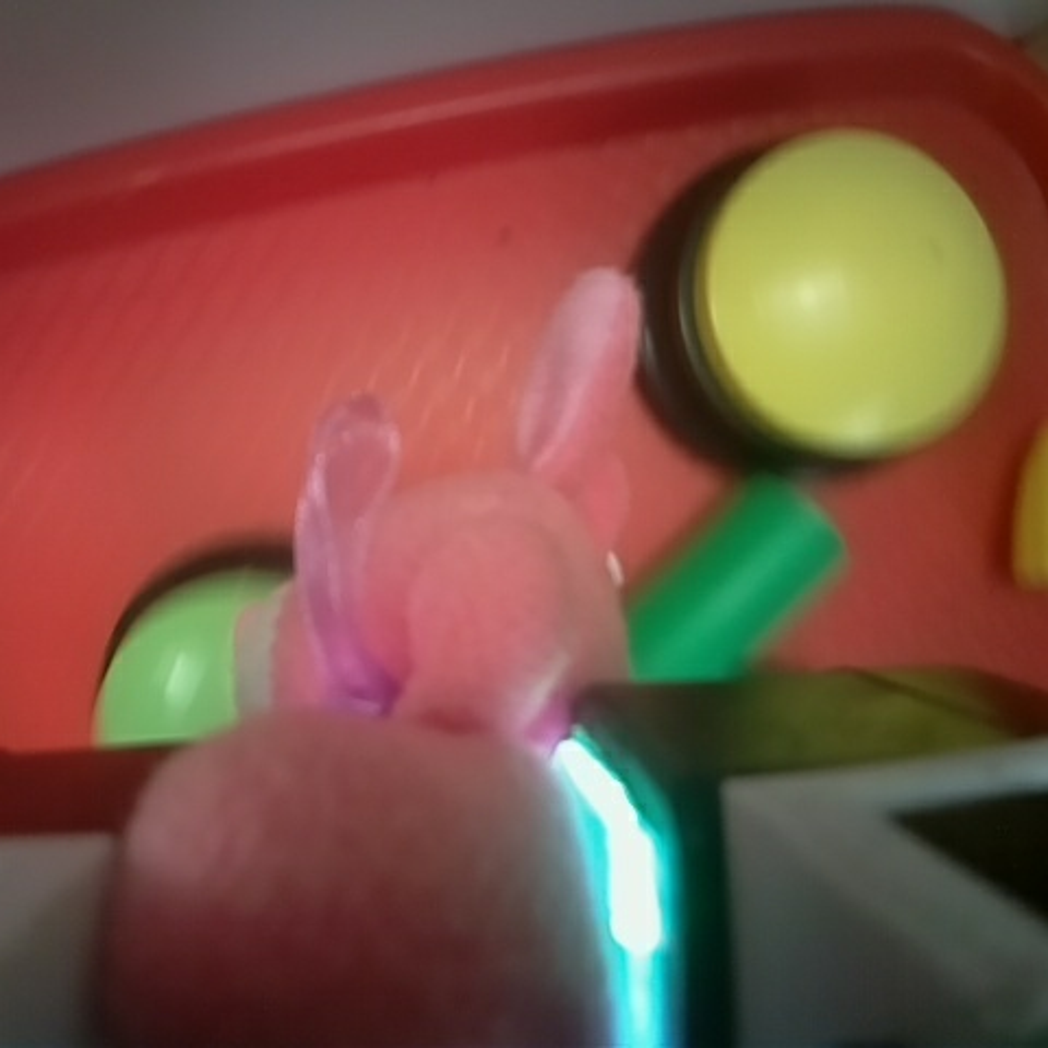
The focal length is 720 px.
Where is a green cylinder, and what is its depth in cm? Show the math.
Pixel: (767, 555)
Edge pixels: (686, 553), (770, 637)
Span in the image = sqrt((770 - 686)^2 + (637 - 553)^2) = 119 px
Real span: about 2.7 cm
Depth = focal length * real span / span in the image = 720 * 2.7 / 119 = 16.3 cm
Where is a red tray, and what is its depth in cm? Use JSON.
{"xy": [44, 383], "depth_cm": 18.7}
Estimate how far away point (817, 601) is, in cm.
18.9
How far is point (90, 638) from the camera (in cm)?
19.4
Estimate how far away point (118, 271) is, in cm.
18.4
